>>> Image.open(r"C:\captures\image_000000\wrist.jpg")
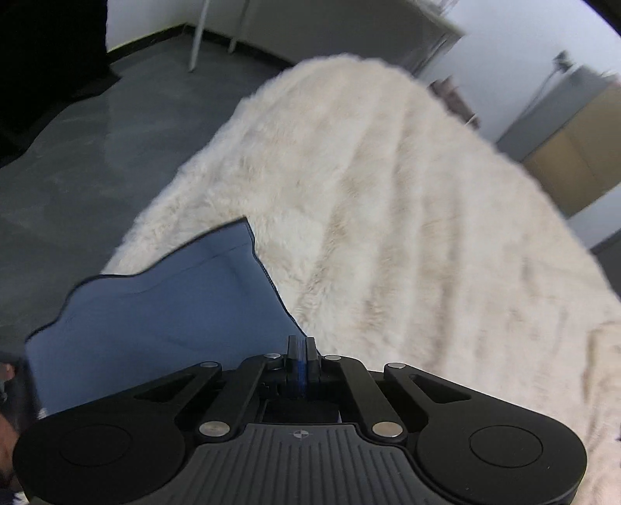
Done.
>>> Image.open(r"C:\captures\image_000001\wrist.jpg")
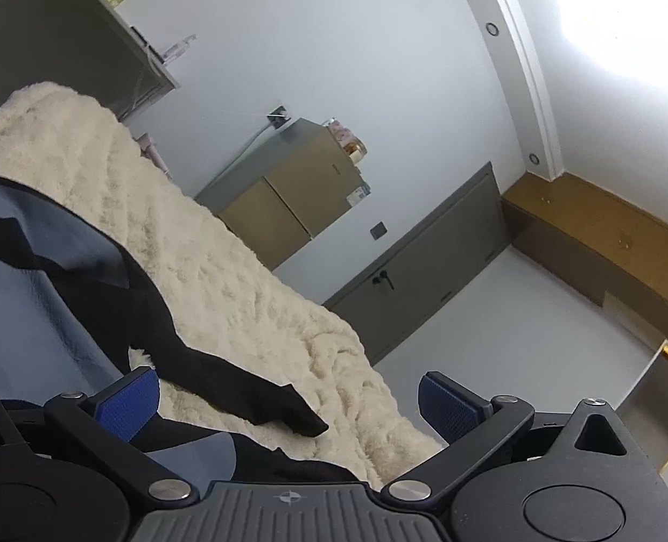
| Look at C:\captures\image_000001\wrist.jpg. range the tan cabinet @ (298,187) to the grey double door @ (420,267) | 142 centimeters |
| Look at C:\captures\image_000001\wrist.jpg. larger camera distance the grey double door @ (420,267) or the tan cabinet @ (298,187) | the grey double door |
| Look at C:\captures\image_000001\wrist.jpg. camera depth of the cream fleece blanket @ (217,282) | 72 centimeters |
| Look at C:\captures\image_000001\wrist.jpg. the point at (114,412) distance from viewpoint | 9 centimeters |
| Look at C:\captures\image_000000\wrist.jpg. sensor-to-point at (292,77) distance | 45 centimeters |
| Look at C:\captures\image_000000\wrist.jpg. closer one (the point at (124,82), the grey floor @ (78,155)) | the grey floor @ (78,155) |
